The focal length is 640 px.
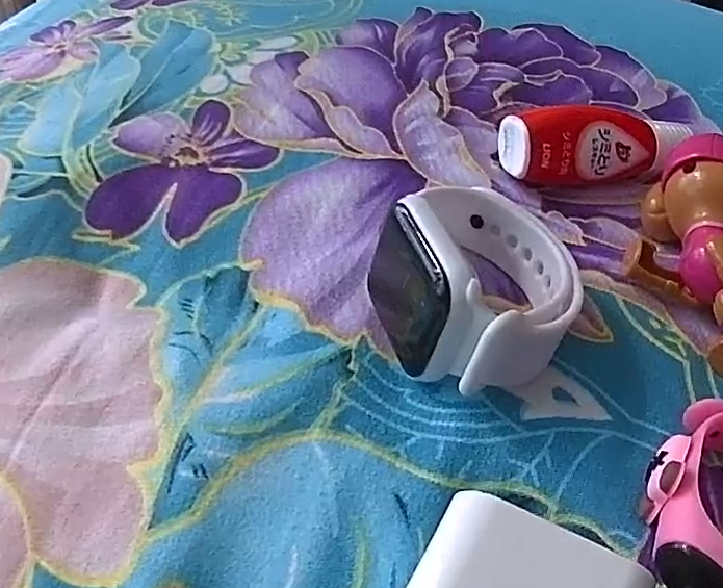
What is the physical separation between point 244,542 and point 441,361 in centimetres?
5.9

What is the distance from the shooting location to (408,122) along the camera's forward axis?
0.228 meters

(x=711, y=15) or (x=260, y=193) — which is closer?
(x=260, y=193)

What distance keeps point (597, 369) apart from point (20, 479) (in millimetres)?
146

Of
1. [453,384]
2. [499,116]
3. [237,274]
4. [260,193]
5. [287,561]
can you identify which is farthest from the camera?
[499,116]

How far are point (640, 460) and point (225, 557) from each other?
0.316ft

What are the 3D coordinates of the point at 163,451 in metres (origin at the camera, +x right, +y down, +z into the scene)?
(-0.046, 0.034, 0.139)

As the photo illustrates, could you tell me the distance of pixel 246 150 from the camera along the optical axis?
0.719 ft

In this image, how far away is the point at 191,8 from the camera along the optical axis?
0.318m

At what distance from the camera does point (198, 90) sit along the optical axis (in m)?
0.249

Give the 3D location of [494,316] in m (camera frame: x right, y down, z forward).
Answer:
(0.028, 0.004, 0.132)

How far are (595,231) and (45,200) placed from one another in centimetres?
18.2

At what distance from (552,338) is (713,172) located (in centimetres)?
8.1

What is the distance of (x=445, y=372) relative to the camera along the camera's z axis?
14.5cm

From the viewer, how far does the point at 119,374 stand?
0.155 meters

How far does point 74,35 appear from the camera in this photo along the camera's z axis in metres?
0.306

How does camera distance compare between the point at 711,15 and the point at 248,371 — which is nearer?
the point at 248,371

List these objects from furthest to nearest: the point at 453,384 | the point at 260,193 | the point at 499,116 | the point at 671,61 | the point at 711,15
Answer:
the point at 711,15
the point at 671,61
the point at 499,116
the point at 260,193
the point at 453,384

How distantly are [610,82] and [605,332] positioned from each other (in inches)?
5.74

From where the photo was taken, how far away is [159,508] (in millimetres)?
129

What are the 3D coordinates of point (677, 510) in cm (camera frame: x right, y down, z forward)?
(6.3, 4.1, 11.1)

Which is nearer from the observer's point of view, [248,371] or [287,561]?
[287,561]

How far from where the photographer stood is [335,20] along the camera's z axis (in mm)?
294
